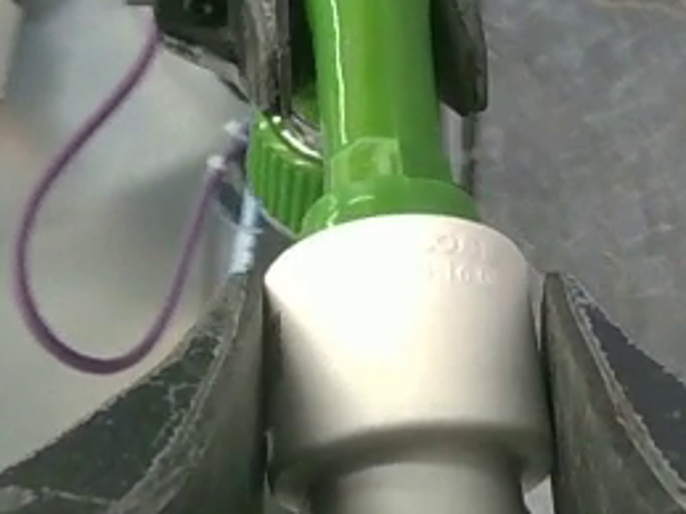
distance camera pixel (451, 3)
Use centimeters. A rough figure will do. Tell me briefly.
That's 18 cm.

what depth is pixel (451, 268) at
Use centimeters. A rough figure will do. Tell me briefly.
Close to 14 cm.

What depth does the camera see pixel (372, 353) at, in centimeters? A rough figure will do. Tell me briefly.
Depth: 13 cm.

How far from the camera would you say pixel (250, 406) is, in centimeters? A rough figure will do. Tell me briefly.
Pixel (250, 406) sits about 10 cm away.

Please report the distance between the lens and pixel (123, 438). Use centimeters. A rough figure will do. Tell me briefly.
Close to 9 cm.

